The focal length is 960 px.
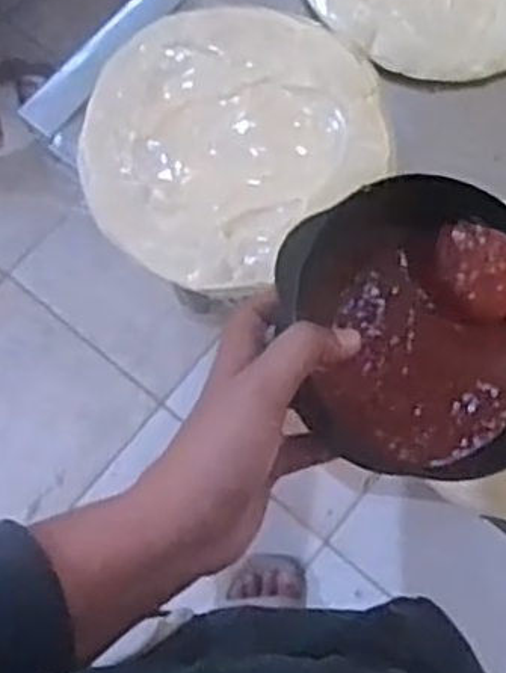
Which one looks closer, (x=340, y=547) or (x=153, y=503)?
(x=153, y=503)

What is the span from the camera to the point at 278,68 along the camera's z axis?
2.118ft

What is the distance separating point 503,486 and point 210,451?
25.9 centimetres

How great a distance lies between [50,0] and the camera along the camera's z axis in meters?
1.607

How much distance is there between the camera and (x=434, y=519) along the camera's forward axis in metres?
1.343

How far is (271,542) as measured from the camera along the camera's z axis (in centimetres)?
136.7

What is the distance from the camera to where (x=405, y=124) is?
649 millimetres

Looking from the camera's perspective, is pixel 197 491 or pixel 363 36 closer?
pixel 197 491

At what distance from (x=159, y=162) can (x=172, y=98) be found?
1.82 inches

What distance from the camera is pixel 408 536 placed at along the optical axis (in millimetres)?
1352

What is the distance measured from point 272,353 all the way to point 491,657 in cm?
103.3

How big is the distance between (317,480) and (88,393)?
0.357 meters

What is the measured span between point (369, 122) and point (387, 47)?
6.3cm

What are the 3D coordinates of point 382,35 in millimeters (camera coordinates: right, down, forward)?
(90, -210, 650)

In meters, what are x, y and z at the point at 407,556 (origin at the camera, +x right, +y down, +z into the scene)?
(0.214, 0.301, 1.351)

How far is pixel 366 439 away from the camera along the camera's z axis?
477mm

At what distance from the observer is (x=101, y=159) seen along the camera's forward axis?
634 millimetres

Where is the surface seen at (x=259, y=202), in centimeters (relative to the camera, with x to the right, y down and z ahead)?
(0.4, -8.7, 62.4)

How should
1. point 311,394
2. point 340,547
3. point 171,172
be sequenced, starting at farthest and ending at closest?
point 340,547, point 171,172, point 311,394

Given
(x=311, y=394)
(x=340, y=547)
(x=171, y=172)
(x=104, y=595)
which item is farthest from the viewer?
(x=340, y=547)

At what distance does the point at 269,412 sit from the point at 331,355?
0.036 m

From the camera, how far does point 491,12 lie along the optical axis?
0.651 meters
